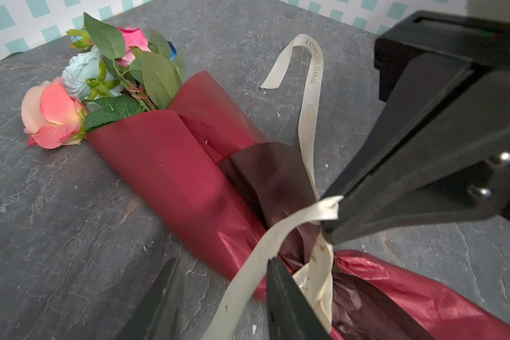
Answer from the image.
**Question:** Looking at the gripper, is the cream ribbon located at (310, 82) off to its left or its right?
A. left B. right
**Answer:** B

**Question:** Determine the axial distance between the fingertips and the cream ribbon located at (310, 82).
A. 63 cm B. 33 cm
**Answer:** B

